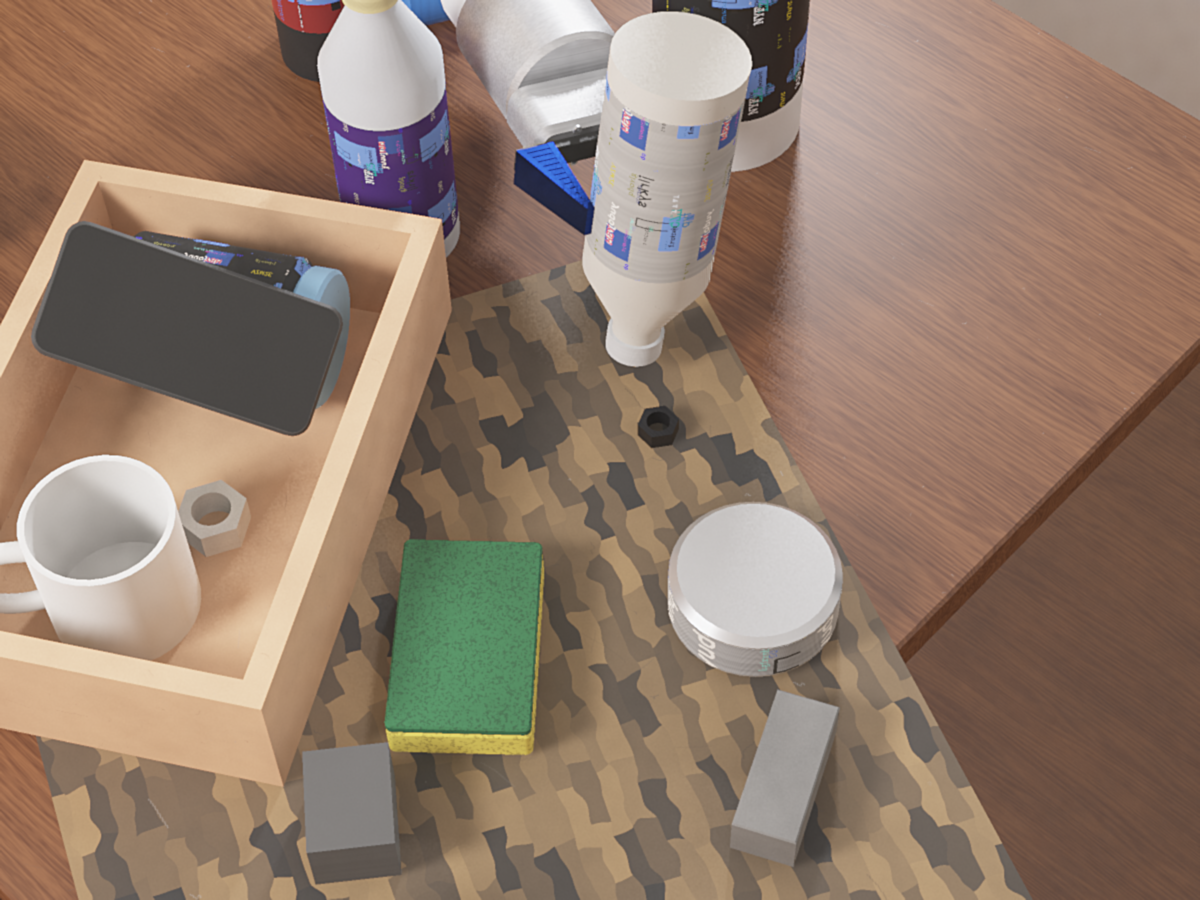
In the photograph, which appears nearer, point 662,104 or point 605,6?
point 662,104

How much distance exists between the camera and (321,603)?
1.042m

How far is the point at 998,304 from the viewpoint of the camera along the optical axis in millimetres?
1201

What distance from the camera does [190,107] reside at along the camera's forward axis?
130.0cm

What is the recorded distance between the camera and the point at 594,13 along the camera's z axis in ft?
3.755

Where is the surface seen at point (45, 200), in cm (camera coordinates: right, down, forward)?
(-32.1, -14.4, 125.8)

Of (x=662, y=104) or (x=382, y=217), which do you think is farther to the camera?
(x=382, y=217)

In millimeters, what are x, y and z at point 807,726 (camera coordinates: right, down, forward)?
(97, 130, 1019)

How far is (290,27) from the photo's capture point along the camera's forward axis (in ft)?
4.205

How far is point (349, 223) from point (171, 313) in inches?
4.59

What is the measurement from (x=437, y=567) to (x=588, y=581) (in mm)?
79

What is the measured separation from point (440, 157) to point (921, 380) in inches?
11.23

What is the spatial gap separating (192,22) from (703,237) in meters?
0.437

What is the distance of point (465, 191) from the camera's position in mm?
1257

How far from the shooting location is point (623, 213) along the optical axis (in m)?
1.055

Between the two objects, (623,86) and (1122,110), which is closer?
(623,86)

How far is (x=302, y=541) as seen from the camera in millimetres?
1025

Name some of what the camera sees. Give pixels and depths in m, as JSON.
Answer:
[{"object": "block", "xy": [351, 813], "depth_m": 0.987}, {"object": "bottle", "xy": [662, 172], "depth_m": 1.029}]
